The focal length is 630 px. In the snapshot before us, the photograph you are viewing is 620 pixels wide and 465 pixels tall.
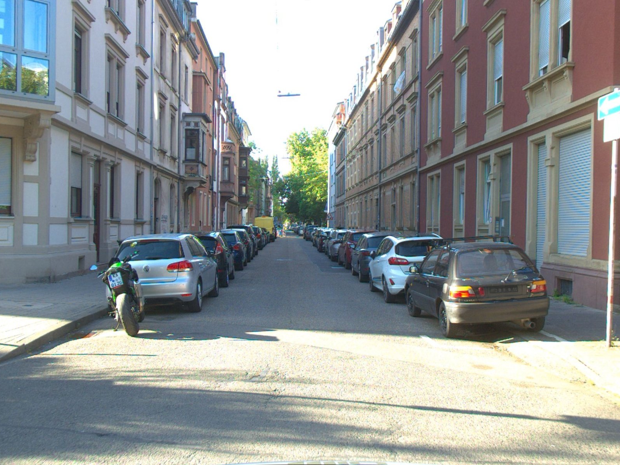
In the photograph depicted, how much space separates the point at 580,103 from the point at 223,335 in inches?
342

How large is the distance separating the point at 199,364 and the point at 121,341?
212 cm

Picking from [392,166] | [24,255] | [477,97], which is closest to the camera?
[24,255]

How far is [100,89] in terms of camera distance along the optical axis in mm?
19601

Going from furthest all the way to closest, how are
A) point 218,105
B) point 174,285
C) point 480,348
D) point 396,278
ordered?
1. point 218,105
2. point 396,278
3. point 174,285
4. point 480,348

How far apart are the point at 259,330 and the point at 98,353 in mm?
2472

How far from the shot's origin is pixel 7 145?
1497 cm

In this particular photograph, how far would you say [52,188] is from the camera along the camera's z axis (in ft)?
51.8

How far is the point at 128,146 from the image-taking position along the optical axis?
23104 mm

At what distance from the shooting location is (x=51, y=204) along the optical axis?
1575cm

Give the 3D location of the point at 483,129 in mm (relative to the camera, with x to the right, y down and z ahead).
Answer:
(5457, -3079, 19715)

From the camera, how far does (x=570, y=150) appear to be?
46.1ft

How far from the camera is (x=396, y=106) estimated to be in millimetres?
35307

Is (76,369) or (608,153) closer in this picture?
(76,369)

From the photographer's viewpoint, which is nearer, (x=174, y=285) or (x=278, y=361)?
(x=278, y=361)

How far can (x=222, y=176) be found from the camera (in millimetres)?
54771

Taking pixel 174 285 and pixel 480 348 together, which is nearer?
pixel 480 348

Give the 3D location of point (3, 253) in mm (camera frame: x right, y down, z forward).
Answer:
(-7243, 480, 14729)

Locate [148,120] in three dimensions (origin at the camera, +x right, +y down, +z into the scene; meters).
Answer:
(-6.86, -4.52, 26.49)

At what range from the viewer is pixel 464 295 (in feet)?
30.7

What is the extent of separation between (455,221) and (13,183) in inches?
577

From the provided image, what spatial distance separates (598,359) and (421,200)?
21.0 meters

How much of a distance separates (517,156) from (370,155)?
29.6 meters
